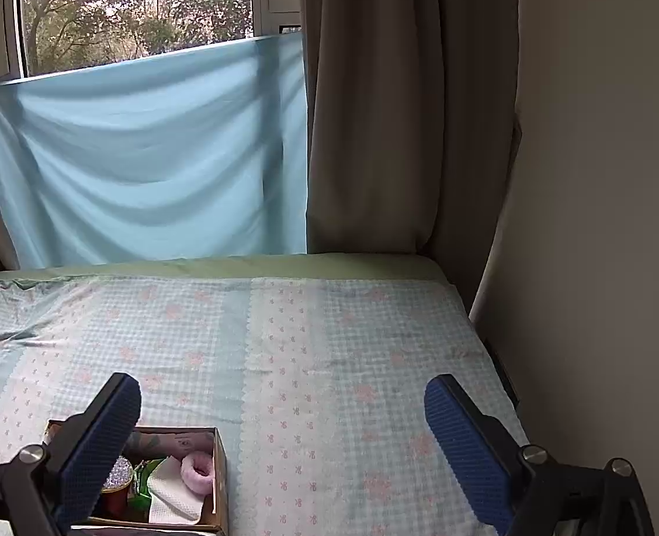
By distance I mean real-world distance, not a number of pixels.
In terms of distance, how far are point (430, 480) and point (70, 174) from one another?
1378mm

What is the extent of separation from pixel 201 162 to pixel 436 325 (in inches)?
33.67

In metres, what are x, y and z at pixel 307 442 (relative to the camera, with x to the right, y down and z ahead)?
(-0.032, 0.308, 0.580)

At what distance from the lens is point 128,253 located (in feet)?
3.96

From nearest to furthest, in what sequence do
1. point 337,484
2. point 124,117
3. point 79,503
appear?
point 79,503 → point 337,484 → point 124,117

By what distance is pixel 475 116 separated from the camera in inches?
33.08

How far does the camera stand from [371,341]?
2.567ft

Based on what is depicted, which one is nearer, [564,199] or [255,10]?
[564,199]

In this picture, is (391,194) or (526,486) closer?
(526,486)

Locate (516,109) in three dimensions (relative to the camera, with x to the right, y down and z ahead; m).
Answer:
(0.517, -0.423, 0.803)

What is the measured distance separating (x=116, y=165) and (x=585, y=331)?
1410 mm

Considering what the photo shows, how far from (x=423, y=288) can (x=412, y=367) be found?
0.27m

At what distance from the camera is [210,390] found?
2.145 feet

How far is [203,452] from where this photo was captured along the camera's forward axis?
1.683ft

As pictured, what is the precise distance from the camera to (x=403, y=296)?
0.91 metres

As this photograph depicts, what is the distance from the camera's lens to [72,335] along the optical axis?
0.72 meters

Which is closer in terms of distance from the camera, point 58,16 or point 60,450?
point 60,450

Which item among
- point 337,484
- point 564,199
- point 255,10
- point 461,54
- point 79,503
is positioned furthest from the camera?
point 255,10

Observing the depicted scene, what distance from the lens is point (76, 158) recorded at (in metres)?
0.97

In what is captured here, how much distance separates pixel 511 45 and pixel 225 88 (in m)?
0.83

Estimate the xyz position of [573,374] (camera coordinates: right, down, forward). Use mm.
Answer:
(557, 227, 642)

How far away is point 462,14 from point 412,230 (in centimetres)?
62.9

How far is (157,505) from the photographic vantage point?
403 millimetres
